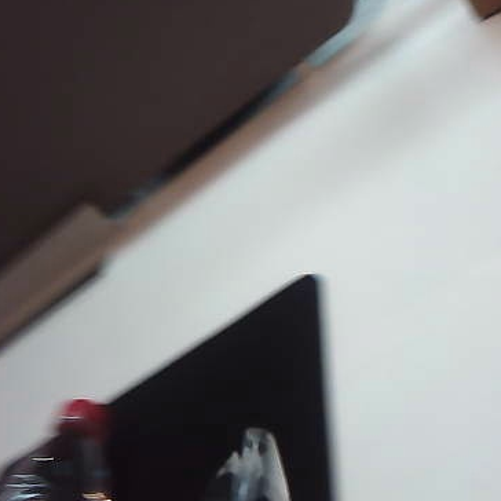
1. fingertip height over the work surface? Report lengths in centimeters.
14.9 centimetres.
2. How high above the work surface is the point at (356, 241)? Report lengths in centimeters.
0.0 centimetres.
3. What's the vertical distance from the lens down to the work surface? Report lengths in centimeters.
21.0 centimetres.
